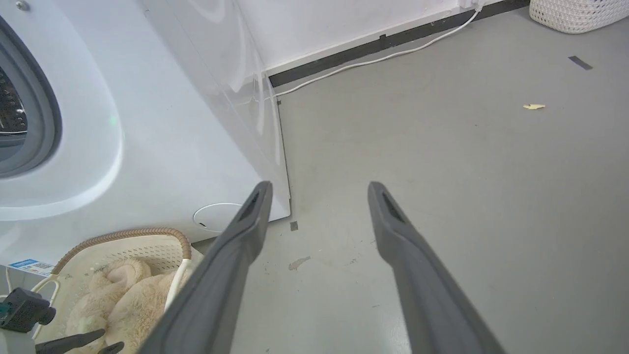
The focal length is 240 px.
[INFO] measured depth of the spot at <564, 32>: 65.3cm
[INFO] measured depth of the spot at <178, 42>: 23.8cm
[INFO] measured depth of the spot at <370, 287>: 41.8cm
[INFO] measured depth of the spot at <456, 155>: 52.4cm
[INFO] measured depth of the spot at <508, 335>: 32.7cm
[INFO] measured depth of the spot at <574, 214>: 39.3cm
